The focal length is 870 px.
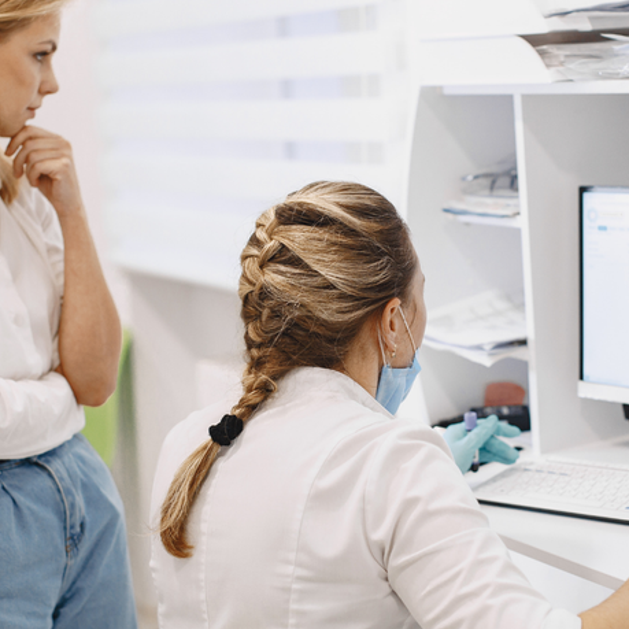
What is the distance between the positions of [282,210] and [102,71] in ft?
5.76

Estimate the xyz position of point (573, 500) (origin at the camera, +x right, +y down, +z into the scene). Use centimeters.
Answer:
(39, 28, 129)

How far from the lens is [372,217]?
3.28 feet

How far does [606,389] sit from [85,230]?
93 cm

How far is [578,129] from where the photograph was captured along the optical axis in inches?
60.3

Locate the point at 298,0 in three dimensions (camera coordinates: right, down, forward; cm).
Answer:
(-4, -70, 195)

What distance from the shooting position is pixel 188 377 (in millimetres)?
2562

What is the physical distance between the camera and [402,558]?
855 mm

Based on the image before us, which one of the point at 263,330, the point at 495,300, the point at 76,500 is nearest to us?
the point at 263,330

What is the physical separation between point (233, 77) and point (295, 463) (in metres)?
1.46

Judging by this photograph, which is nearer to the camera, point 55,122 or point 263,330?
point 263,330

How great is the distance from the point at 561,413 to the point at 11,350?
0.93 metres

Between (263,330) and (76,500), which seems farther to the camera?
(76,500)

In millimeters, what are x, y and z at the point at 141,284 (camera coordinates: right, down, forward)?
(-507, -89, 2584)

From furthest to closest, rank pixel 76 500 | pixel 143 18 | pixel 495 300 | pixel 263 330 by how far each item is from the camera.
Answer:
pixel 143 18 → pixel 495 300 → pixel 76 500 → pixel 263 330

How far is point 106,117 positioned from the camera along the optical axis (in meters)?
2.58

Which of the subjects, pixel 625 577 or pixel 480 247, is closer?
pixel 625 577

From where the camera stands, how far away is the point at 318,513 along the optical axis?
34.9 inches

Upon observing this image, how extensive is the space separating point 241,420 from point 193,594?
0.20m

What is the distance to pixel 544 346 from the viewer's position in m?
1.52

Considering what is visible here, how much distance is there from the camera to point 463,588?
823 millimetres

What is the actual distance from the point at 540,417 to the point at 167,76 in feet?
4.68

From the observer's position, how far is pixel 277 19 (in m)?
2.25
